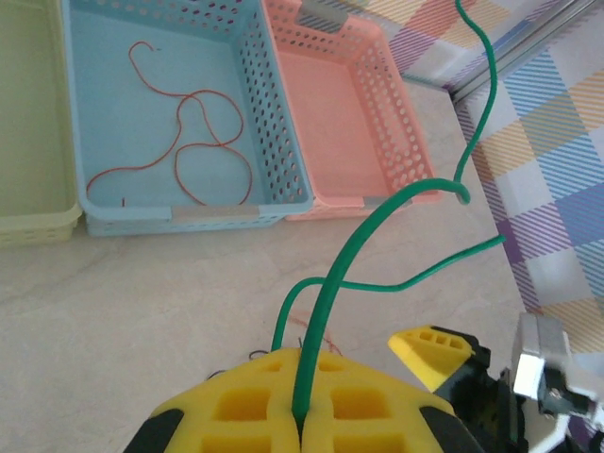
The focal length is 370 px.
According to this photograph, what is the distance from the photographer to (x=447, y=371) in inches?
11.59

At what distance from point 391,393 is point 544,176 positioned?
761 millimetres

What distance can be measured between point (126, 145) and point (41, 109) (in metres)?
0.081

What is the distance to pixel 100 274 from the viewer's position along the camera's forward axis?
335 mm

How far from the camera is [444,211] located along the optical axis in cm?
61.5

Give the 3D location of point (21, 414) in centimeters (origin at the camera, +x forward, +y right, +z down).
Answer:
(27.7, -20.8, 14.1)

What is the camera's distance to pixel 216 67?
0.478m

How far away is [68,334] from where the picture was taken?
30.8 centimetres

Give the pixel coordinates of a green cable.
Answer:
(361,232)

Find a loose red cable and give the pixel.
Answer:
(191, 144)

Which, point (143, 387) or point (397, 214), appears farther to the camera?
point (397, 214)

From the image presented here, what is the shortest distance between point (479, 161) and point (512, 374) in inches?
25.69

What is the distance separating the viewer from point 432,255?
564 mm

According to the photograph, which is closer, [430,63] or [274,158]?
[274,158]

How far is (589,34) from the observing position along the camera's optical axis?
61.6 cm

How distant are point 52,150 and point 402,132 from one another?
43.3 centimetres

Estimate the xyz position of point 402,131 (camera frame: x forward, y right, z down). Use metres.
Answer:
(0.536, 0.153, -0.139)

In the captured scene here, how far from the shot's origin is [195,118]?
43.7 centimetres

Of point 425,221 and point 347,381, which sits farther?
point 425,221
